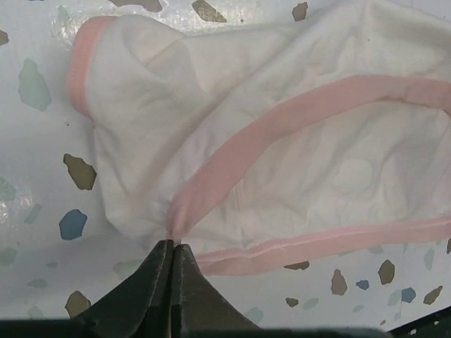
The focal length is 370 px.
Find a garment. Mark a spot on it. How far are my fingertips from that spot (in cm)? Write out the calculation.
Where the fingertips would meet: pixel (174, 251), depth ≈ 14.8 cm
Garment: pixel (269, 147), depth ≈ 18.9 cm
Ahead = object depth − fingertip depth = 18.9 − 14.8 = 4.1 cm
Right of the fingertips ≈ 4.6 cm
Down from the fingertips ≈ -4.7 cm
Total distance = √(ahead² + right² + down²) = √(4.1² + 4.6² + (-4.7)²) = 7.7 cm
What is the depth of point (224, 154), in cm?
17.2
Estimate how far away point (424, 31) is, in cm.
19.5
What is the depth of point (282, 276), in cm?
22.4
